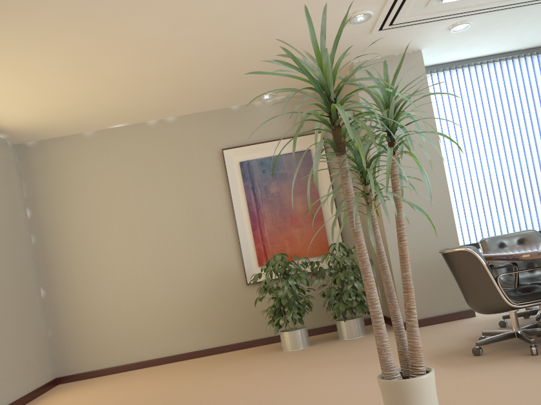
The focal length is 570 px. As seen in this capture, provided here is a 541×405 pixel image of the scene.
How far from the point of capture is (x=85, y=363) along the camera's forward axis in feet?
22.8

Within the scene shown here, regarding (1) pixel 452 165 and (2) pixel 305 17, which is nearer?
(2) pixel 305 17

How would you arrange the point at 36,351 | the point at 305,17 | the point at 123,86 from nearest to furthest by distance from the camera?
the point at 305,17
the point at 123,86
the point at 36,351

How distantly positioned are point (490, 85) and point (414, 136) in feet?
5.40

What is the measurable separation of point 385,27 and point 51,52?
3057 millimetres

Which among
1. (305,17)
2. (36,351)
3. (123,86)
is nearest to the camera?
(305,17)

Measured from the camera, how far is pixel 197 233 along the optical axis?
23.5 ft

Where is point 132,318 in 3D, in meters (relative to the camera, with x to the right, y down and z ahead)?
(-1.72, 1.45, 7.02)

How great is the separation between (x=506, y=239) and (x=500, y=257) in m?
1.46

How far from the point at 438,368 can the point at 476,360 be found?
0.96 ft

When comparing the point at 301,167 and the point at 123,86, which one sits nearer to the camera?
the point at 123,86

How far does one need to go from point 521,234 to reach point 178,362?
4.19 metres

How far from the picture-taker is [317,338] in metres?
6.78

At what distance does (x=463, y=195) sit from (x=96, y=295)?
15.6 feet

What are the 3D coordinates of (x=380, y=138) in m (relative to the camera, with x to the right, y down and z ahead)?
(0.52, -0.30, 2.71)

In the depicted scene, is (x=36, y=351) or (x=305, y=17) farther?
(x=36, y=351)

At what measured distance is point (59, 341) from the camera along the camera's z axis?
696 cm

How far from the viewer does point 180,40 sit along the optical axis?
5.06 m

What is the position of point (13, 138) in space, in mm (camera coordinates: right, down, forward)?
(-3104, -761, 6970)

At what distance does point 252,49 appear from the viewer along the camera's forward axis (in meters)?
5.59

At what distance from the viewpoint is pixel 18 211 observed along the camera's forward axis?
6866 mm

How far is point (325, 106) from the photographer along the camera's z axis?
2.56m

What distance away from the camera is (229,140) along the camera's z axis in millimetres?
7300
